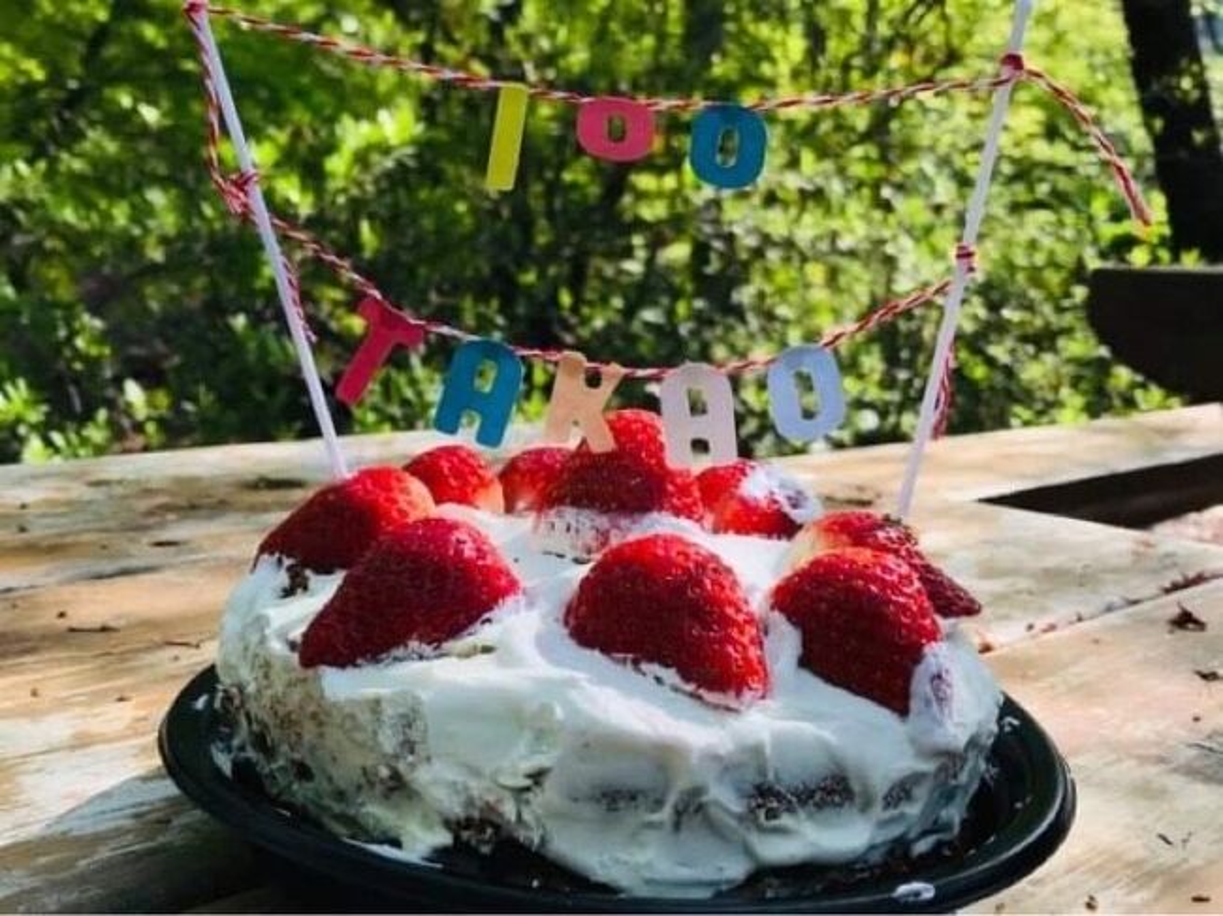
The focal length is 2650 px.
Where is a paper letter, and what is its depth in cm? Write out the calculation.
Location: (507, 138)
Endpoints: (497, 189), (516, 83)
Size in pixels = √((516 − 497)² + (189 − 83)²) = 108 px
True size ≈ 2.3 cm
Depth = focal length × true size ÷ size in pixels = 2650 × 2.3 ÷ 108 = 56.4 cm
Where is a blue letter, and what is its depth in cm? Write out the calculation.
Location: (478, 397)
Endpoints: (452, 435), (495, 341)
Size in pixels = √((495 − 452)² + (435 − 341)²) = 103 px
True size ≈ 2.2 cm
Depth = focal length × true size ÷ size in pixels = 2650 × 2.2 ÷ 103 = 56.6 cm
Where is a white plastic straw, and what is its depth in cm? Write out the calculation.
Location: (273, 251)
Endpoints: (198, 14), (341, 476)
Size in pixels = √((341 − 198)² + (476 − 14)²) = 484 px
True size ≈ 10.5 cm
Depth = focal length × true size ÷ size in pixels = 2650 × 10.5 ÷ 484 = 57.5 cm
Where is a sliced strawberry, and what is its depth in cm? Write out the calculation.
Location: (411, 595)
Endpoints: (298, 653), (497, 552)
Size in pixels = √((497 − 298)² + (653 − 552)²) = 223 px
True size ≈ 4.3 cm
Depth = focal length × true size ÷ size in pixels = 2650 × 4.3 ÷ 223 = 51.1 cm
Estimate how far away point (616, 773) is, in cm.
48.5
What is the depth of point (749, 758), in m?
0.487
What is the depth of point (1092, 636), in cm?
72.0
